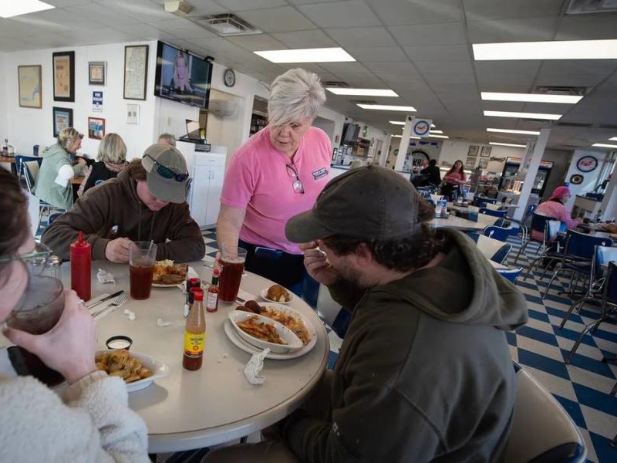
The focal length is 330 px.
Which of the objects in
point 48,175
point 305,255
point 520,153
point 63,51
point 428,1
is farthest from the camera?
point 520,153

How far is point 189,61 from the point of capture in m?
5.37

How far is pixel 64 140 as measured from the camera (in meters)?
3.83

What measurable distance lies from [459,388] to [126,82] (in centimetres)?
644

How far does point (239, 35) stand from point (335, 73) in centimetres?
197

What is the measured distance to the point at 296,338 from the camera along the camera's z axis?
1.11 m

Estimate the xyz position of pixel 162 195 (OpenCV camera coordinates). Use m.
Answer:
(-0.70, -0.17, 1.54)

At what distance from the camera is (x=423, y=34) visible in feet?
11.8

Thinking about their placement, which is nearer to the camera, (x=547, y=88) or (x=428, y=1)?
(x=428, y=1)

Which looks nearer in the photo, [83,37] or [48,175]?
[48,175]

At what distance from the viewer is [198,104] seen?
5.79 m

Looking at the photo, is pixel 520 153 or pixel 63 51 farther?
pixel 520 153

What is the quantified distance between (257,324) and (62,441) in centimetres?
70

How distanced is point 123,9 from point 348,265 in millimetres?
4599

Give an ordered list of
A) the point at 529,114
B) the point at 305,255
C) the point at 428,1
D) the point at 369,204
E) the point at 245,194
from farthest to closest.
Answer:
1. the point at 529,114
2. the point at 428,1
3. the point at 245,194
4. the point at 305,255
5. the point at 369,204

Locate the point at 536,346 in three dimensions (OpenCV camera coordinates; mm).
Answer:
(2259, 1141, 3423)

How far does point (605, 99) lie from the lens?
552cm

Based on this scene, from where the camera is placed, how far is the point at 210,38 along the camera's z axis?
15.1 feet

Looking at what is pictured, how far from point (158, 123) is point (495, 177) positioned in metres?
14.2

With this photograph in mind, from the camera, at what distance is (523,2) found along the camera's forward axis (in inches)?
109

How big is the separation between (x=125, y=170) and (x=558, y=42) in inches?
167

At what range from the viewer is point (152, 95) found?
5.16 metres

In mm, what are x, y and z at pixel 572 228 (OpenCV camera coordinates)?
(4614, -61, 6061)
